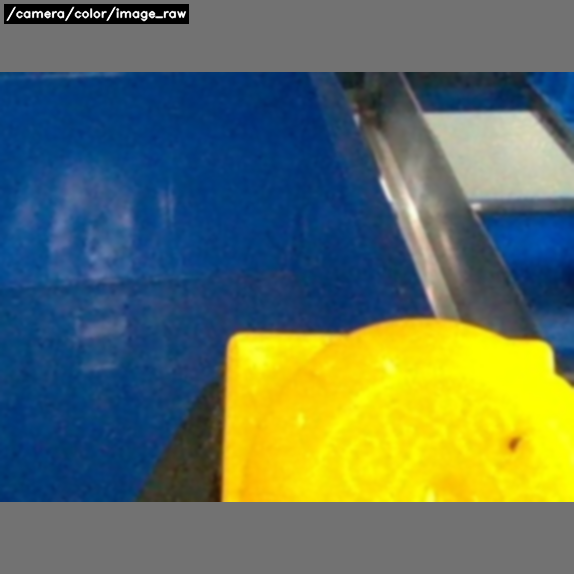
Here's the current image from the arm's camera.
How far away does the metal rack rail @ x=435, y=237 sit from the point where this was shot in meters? The distance between the camera and the metal rack rail @ x=435, y=237 comes out to 0.735 metres.
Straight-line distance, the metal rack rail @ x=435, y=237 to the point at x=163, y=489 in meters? The Euclidean distance from the metal rack rail @ x=435, y=237 to the point at x=163, y=489 measures 0.678 metres.
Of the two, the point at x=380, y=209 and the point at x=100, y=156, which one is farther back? Checking the point at x=380, y=209 against the point at x=100, y=156, the farther from the camera turns out to be the point at x=100, y=156.
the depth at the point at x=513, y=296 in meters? The distance from the camera to the point at x=513, y=296 is 0.550 metres.
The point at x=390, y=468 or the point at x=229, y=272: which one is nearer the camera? Of the point at x=229, y=272 and the point at x=390, y=468, the one nearer the lens is the point at x=390, y=468.
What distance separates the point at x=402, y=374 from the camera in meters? From the lens, the point at x=402, y=374 is about 0.069 metres away.
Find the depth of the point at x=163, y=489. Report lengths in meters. The distance between the lens and the point at x=163, y=489 is 0.076 metres.
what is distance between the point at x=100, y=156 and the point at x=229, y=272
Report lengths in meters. The distance separating the point at x=100, y=156 and the point at x=229, y=272 is roughly 0.132 metres.
